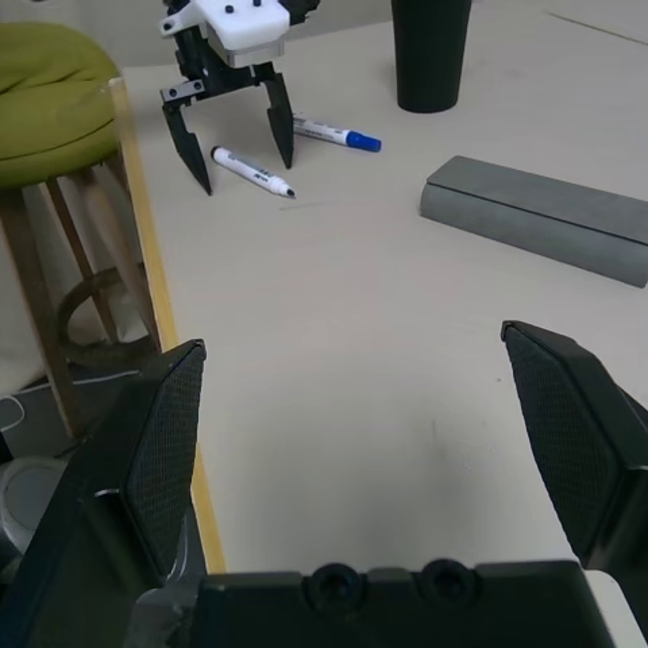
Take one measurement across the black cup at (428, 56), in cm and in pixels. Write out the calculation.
Actual span ≈ 6.4 cm
Endpoints: (396, 56), (463, 56)
Apparent span = 463 - 396 = 67 px
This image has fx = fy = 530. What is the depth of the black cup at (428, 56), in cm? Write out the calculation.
Depth = focal length × actual span / apparent span = 530 × 6.4 / 67 = 50.6 cm
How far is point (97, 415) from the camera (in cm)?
125.9
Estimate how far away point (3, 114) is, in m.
0.824
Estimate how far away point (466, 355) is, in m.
0.290
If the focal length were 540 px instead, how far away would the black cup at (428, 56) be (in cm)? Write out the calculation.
Depth = focal length × actual span / apparent span = 540 × 6.4 / 67 = 51.6 cm
